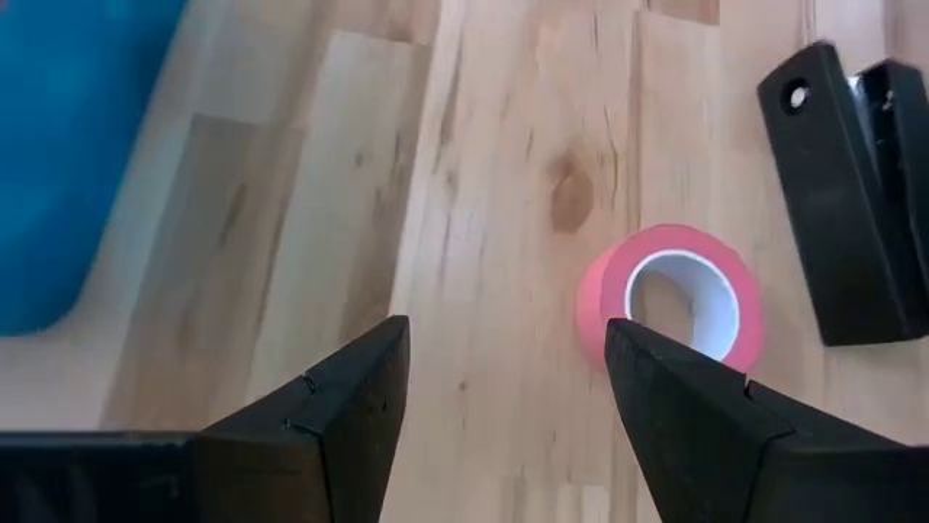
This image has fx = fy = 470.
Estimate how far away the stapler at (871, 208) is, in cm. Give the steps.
Actual size ≈ 12.0 cm
Edge pixels: (829, 44), (906, 340)
Size in pixels = sqrt((906 - 829)^2 + (340 - 44)^2) = 306 px
Distance = focal length * actual size / size in pixels = 470 * 12.0 / 306 = 18.4 cm
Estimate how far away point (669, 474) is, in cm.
8.1
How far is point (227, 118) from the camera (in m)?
0.18
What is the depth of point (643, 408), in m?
0.09
